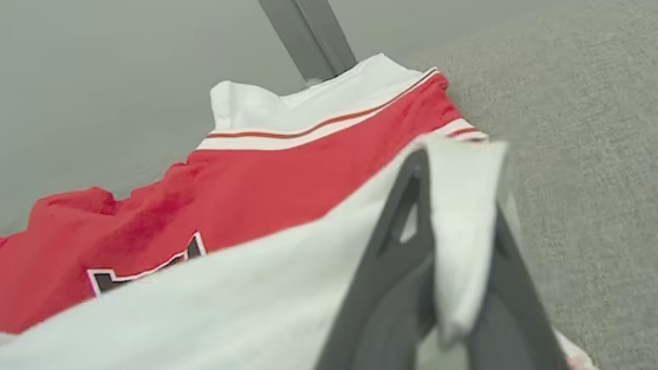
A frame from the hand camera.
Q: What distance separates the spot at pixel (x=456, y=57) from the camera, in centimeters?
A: Around 37.0 cm.
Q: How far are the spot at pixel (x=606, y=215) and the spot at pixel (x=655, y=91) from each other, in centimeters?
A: Around 8.0 cm.
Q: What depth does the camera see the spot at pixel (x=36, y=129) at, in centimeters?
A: Around 85.7 cm.
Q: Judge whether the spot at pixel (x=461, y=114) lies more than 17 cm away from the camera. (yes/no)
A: Yes.
